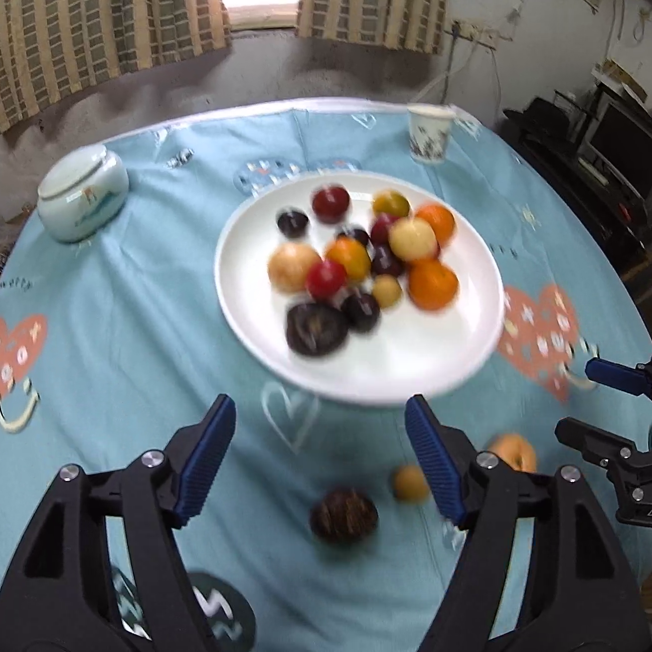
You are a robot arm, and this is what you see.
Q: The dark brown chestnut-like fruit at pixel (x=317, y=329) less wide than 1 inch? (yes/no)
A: no
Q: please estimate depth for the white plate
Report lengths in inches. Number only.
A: 9.4
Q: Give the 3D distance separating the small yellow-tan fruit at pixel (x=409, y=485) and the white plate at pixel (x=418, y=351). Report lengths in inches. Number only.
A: 4.2
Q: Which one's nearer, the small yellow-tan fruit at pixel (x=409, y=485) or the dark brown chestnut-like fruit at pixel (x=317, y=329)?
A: small yellow-tan fruit
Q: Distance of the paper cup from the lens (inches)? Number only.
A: 13.4
